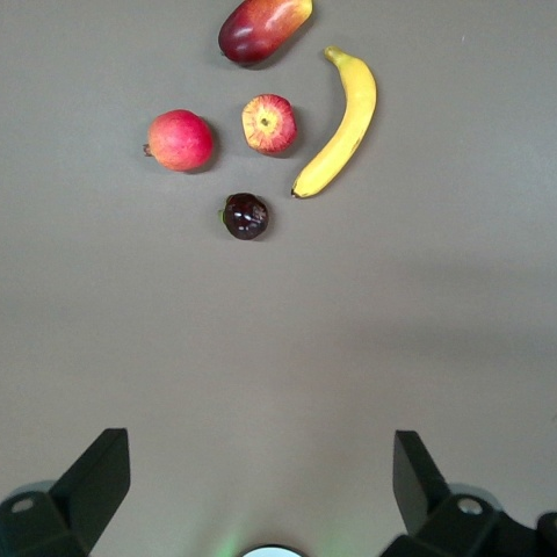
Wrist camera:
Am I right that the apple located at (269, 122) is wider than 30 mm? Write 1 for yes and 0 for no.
1
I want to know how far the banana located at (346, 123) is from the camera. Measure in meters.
Roughly 0.558 m.
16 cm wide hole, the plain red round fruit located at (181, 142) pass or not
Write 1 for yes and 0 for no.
1
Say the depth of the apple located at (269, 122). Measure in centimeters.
Roughly 53.7 cm.
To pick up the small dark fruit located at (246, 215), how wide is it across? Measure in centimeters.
Roughly 6.0 cm.
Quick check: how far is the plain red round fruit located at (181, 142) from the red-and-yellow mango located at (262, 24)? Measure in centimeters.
Roughly 16.7 cm.
